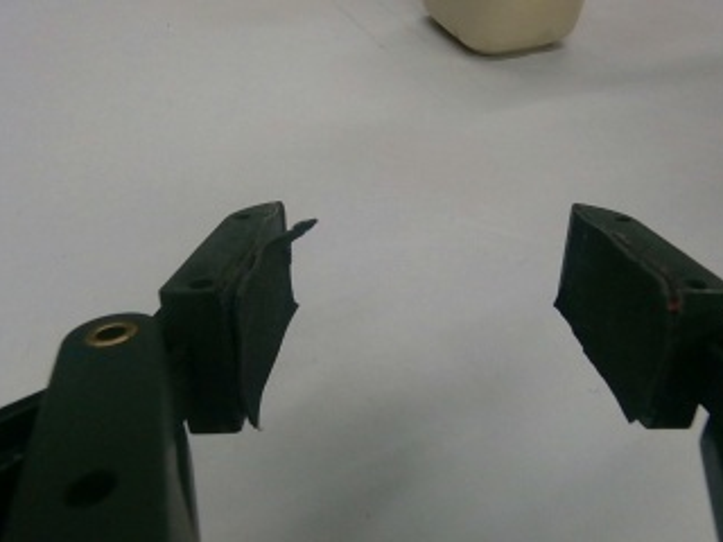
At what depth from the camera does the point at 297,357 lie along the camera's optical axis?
0.492 ft

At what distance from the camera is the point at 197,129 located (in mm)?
227

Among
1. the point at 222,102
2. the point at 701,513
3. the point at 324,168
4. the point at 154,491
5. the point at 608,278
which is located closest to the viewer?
the point at 154,491

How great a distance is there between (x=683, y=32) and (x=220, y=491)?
1.281 ft

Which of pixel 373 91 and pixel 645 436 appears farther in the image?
pixel 373 91

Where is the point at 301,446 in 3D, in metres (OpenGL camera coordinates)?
(-0.016, -0.047, -0.132)

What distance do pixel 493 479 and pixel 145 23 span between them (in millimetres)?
313

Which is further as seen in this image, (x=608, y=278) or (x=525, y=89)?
(x=525, y=89)

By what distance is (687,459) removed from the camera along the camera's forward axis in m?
0.129

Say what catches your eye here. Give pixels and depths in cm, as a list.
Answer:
- cup (504, 25): 26.5 cm

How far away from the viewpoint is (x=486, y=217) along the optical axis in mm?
192

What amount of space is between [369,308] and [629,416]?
9.1 centimetres

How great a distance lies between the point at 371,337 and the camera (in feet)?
0.508

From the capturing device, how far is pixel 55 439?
0.059m

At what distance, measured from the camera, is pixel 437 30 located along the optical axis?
0.306m

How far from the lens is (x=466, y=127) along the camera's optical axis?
0.233m

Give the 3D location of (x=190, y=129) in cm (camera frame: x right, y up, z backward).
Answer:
(-7.6, 6.4, -22.7)
